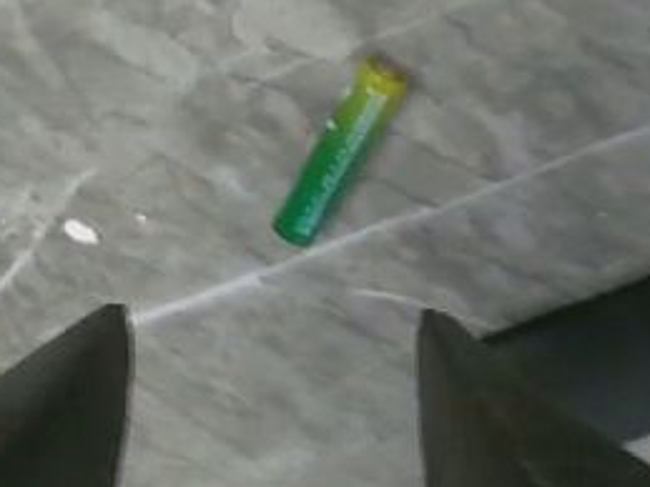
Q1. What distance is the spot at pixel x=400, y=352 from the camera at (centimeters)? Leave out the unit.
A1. 23.4

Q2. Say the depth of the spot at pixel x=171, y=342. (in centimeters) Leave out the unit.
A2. 23.9

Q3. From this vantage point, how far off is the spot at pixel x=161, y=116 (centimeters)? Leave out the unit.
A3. 21.1

